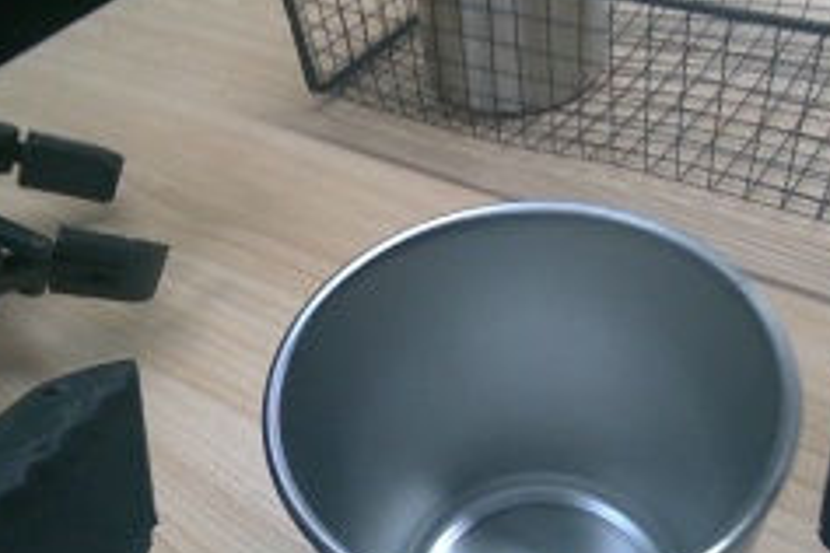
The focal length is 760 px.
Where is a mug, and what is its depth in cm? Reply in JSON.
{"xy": [530, 421], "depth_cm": 19.8}
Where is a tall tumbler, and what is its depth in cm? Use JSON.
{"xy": [516, 36], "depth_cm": 32.1}
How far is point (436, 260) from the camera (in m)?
0.16
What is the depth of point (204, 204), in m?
0.35
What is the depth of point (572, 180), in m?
0.32
